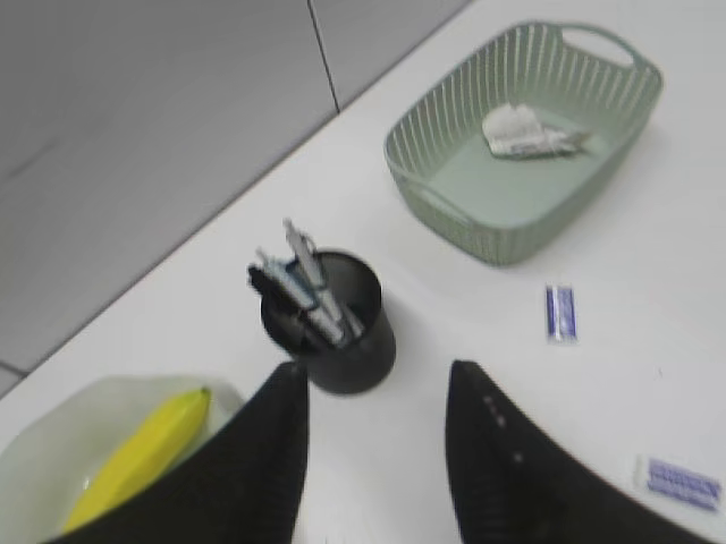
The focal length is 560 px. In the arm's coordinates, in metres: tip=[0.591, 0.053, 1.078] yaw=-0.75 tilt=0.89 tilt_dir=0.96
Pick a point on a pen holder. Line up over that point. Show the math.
Pen holder: at (342, 341)
Where the gripper would land: (442, 517)
Offset right in the picture ~ -0.061 m
Offset up in the picture ~ 0.106 m
Picture right, in the arm's axes = (cos(yaw), sin(yaw)) = (cos(-0.75), sin(-0.75)) = (0.732, -0.682)
Picture up, in the arm's axes = (-sin(yaw), cos(yaw)) = (0.682, 0.732)
Move = offset right * picture right + offset up * picture up = -0.061 * (0.732, -0.682) + 0.106 * (0.682, 0.732) = (0.028, 0.119) m
New position = tip + move = (0.591, 0.053) + (0.028, 0.119) = (0.619, 0.172) m
Distance to move = sqrt(0.028**2 + 0.119**2) = 0.122 m
Already lined up (within 0.02 m)? 0.122 >= 0.02, so no
